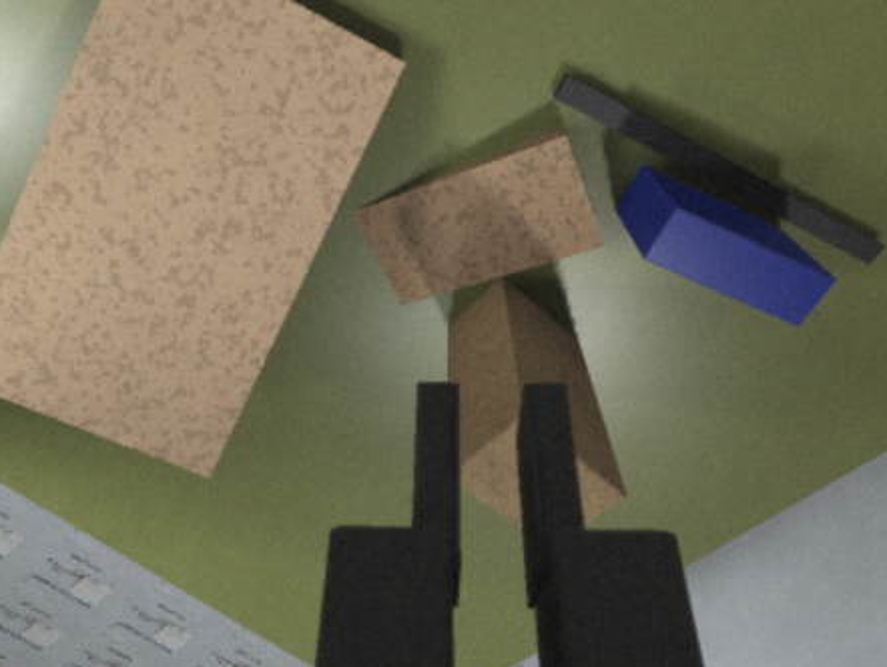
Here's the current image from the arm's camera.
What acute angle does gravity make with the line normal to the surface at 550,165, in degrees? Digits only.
10
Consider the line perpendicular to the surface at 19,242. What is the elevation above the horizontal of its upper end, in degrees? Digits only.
71
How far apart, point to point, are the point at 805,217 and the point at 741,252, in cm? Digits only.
7.0
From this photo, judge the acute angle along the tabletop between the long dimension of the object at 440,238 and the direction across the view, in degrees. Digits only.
23
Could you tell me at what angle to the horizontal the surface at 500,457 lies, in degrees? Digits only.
0
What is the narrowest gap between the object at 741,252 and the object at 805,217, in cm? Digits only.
0.5
